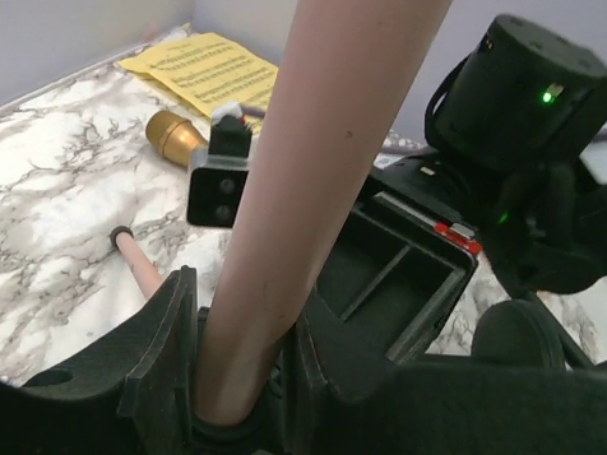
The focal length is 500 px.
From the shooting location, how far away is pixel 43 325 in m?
0.363

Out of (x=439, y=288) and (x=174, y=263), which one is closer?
(x=439, y=288)

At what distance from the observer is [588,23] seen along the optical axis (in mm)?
625

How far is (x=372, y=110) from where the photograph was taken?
0.228 ft

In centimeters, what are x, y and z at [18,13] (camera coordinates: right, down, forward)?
(-29.5, -22.2, 49.0)

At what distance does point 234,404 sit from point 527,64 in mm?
190

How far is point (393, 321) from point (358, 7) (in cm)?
13.7

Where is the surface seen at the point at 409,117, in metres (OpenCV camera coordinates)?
(0.159, -0.165, 0.765)

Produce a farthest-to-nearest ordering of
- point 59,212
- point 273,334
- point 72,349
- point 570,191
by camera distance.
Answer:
point 59,212 > point 72,349 > point 570,191 > point 273,334

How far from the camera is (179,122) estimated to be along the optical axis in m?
0.523

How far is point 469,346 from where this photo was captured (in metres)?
0.494

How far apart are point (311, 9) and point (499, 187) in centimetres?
23.8

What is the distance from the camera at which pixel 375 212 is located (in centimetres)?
20.9

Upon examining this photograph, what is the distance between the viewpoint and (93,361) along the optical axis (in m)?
0.079

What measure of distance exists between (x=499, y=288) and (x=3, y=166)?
534mm

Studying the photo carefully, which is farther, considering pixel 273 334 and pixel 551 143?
pixel 551 143

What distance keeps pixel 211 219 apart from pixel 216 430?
16.1cm

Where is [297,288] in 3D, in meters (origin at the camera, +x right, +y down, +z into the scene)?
(-0.001, 0.012, 0.095)

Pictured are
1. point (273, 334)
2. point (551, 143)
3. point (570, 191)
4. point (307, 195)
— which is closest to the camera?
point (307, 195)

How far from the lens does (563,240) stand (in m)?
0.274

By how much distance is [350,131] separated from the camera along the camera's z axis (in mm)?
70

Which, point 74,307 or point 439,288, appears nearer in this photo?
point 439,288

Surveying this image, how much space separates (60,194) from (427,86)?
1.717ft
